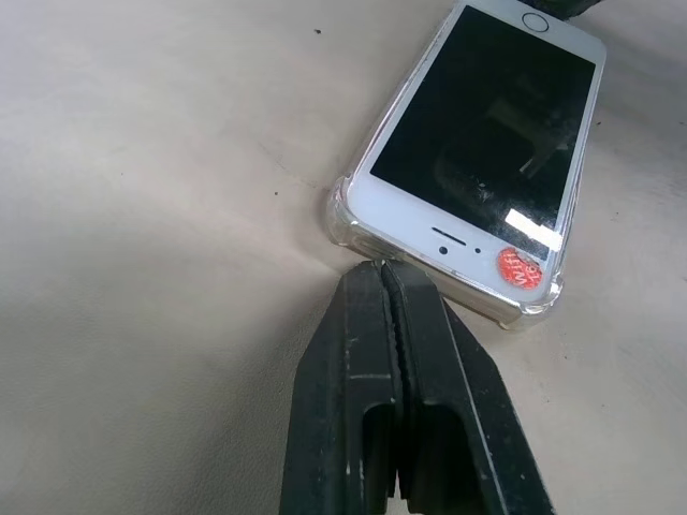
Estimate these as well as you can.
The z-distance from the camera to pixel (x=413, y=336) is 0.068 m.
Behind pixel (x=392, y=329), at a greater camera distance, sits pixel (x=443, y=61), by 0.054 m.
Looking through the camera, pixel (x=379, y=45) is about 0.137 m away.
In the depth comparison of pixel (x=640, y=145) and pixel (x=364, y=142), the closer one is pixel (x=364, y=142).
